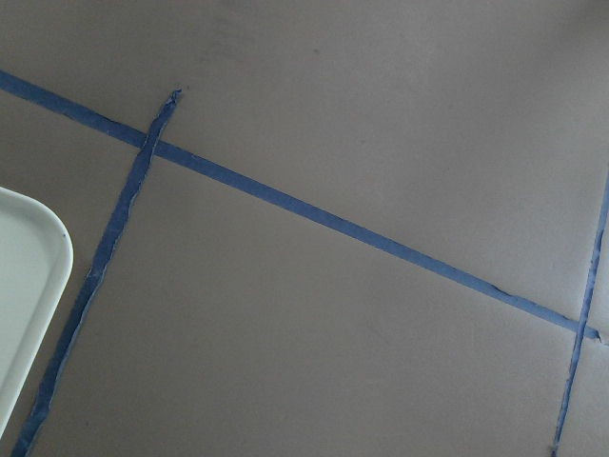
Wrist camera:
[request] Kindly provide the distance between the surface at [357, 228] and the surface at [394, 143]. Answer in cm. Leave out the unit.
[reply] 7
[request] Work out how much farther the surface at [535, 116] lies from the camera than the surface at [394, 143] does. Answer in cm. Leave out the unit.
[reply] 6
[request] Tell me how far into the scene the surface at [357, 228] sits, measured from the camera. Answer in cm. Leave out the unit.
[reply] 32
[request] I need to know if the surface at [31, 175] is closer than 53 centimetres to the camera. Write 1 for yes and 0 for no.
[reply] 1
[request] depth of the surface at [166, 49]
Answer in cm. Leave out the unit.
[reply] 28
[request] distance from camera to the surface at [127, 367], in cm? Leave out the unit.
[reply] 26
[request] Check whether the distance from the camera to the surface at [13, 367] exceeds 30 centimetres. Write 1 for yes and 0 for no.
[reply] 0
